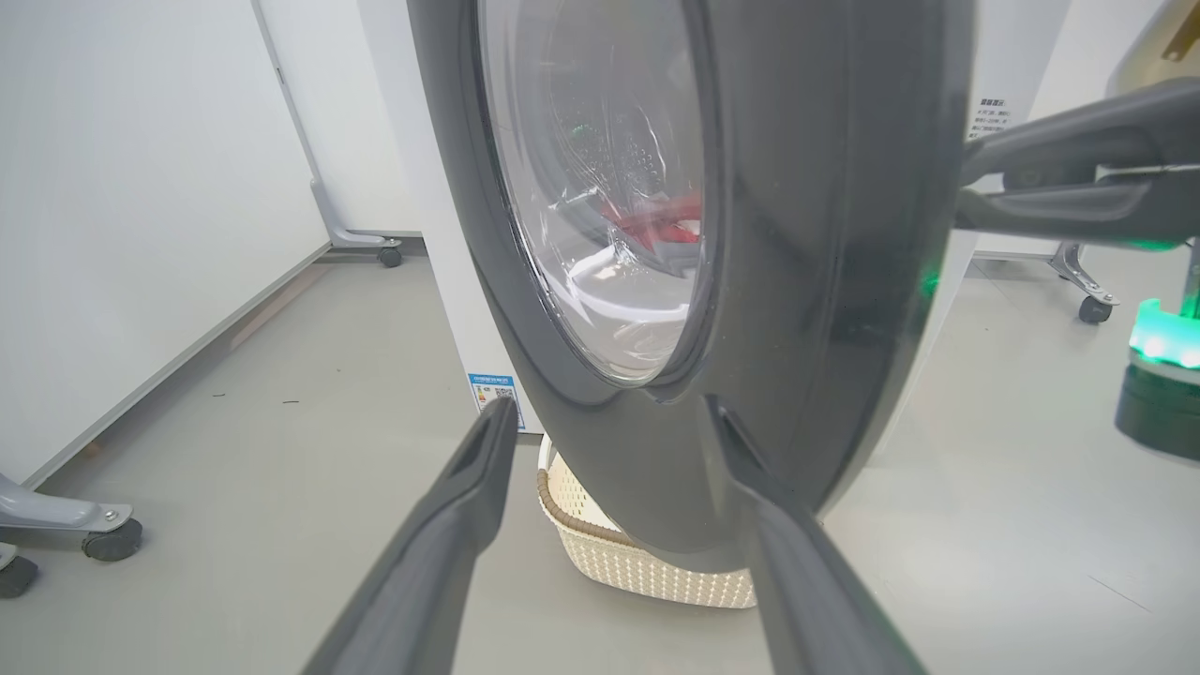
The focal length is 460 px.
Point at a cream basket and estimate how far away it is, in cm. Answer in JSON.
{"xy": [614, 563], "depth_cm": 43.4}
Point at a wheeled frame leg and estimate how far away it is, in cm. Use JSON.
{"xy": [1098, 306], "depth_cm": 87.1}
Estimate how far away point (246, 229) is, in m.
0.88
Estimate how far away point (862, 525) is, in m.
0.56
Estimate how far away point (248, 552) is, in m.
0.55
